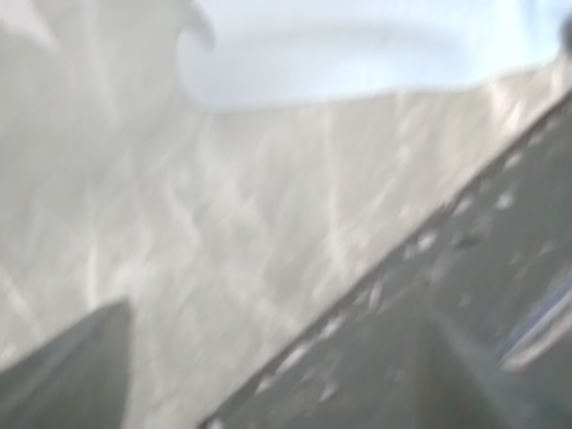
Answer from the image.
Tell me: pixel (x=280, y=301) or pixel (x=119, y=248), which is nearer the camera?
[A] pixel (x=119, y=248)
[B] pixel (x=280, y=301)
A
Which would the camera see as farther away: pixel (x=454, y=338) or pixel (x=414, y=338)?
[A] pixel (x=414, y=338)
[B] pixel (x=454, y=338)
A
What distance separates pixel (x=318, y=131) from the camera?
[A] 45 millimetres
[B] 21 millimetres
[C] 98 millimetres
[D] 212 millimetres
D
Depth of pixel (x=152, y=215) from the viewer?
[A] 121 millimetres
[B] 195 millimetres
B
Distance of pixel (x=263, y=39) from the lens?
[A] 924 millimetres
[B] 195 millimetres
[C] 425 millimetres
B
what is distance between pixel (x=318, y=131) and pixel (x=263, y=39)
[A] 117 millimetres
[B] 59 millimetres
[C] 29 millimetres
C
